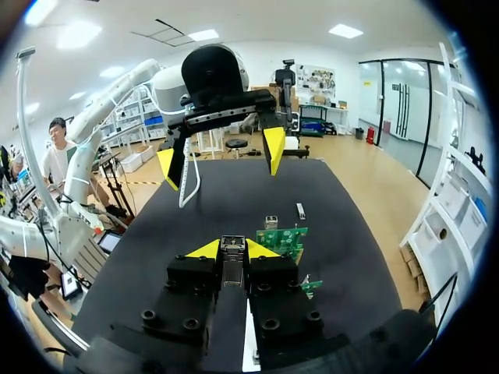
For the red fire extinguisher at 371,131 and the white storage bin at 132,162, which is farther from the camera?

the red fire extinguisher

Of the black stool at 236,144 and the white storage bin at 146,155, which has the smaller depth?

the black stool

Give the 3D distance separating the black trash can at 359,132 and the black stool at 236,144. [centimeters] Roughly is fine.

Somewhere around 347 cm.

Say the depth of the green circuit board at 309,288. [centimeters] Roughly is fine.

That's 13 cm.

